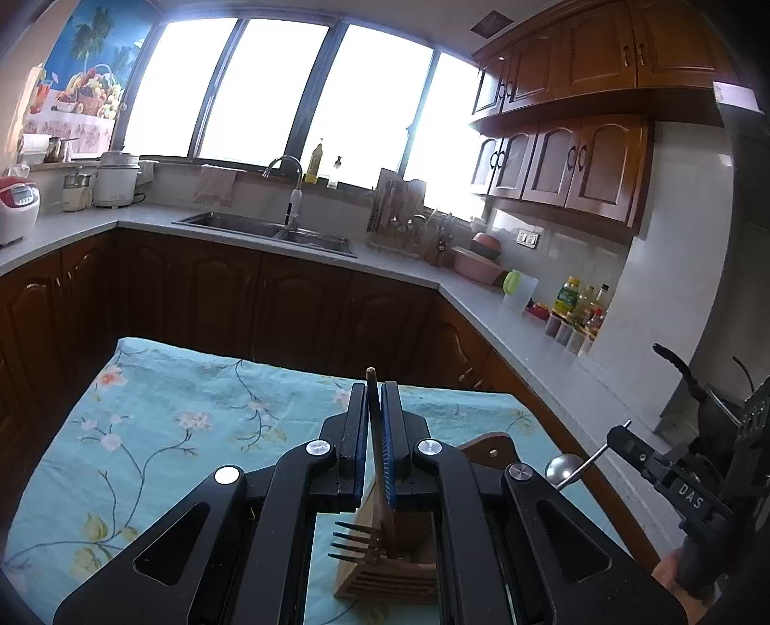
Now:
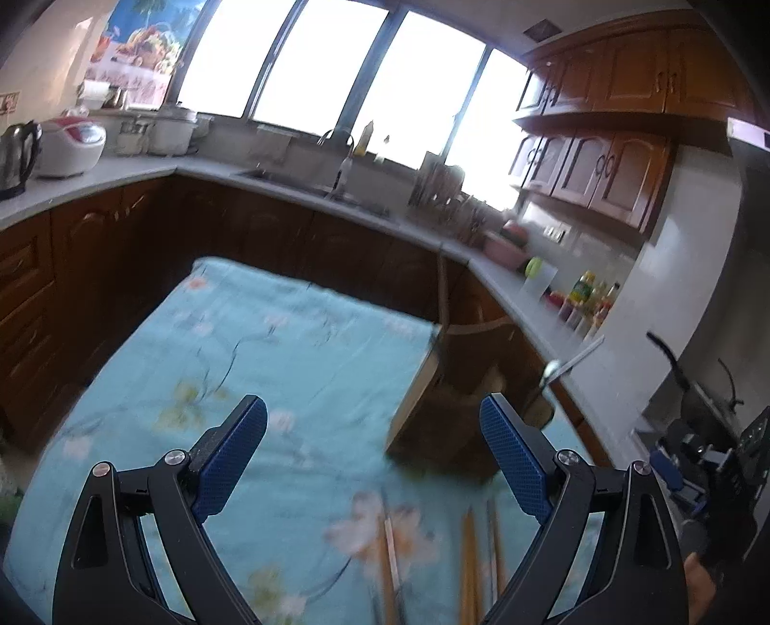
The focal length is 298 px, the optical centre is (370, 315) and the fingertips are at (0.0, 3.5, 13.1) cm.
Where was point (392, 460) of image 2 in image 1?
[345, 602]
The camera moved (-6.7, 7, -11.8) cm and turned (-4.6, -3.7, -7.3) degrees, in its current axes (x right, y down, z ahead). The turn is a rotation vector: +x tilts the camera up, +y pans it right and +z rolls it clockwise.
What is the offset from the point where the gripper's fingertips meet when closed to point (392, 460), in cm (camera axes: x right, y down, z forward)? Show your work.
Match in image 1: (345, 602)
Lens distortion: too large to triangulate
Depth ≈ 30.8 cm
Right of the camera ≈ 2.5 cm
Down from the camera ≈ 16.4 cm
Offset = (right, down, depth) − fingertips = (2.5, 16.4, 30.8) − (0.0, 3.5, 13.1) = (2.5, 12.9, 17.7) cm
Would the fingertips close on that exact spot? no
